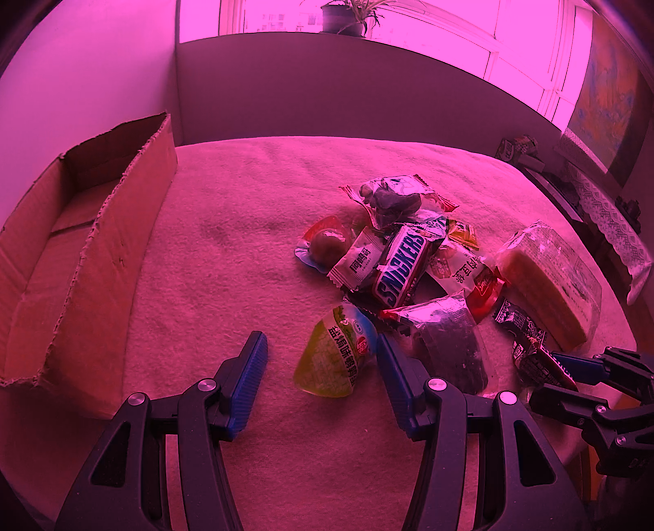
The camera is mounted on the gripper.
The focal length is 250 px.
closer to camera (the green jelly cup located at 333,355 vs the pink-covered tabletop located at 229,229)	The green jelly cup.
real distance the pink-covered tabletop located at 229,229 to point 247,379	12 cm.
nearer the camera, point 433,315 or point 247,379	Point 247,379.
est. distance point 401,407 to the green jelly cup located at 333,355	4 cm.
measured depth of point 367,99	59 cm.
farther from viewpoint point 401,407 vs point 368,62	Point 368,62.
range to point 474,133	67 cm.
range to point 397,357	9 cm.
